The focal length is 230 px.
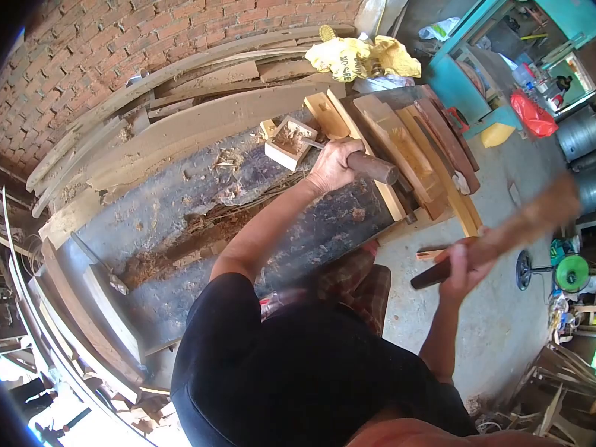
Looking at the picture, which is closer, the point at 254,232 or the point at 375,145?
the point at 254,232

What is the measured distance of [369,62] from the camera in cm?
100.4

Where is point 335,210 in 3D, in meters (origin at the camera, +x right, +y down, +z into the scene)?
(0.089, -0.031, 0.541)

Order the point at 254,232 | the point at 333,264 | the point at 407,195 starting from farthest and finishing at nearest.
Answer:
the point at 333,264
the point at 407,195
the point at 254,232

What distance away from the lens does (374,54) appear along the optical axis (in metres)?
0.968

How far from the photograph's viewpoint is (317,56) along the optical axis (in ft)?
3.421

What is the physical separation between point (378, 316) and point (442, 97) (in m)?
1.474

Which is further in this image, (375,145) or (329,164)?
(375,145)

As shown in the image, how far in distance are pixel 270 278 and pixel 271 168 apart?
25.8 centimetres

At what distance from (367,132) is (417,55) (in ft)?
5.809

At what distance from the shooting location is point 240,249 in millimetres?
348

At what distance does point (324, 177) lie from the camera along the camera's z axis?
0.395 metres

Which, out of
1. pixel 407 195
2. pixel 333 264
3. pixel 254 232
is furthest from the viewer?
pixel 333 264

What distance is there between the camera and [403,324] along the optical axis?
1.184 meters

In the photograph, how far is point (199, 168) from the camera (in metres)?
0.518

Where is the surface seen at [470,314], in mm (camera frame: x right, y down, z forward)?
(1256, 683, 1243)

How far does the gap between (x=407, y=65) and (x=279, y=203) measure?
1.391 meters

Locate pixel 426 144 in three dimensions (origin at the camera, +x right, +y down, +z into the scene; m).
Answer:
(0.386, -0.243, 0.592)

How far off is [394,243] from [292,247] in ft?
2.988

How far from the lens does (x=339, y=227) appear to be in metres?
0.535

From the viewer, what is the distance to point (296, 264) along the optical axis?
1.670ft

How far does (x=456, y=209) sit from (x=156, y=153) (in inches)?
43.18
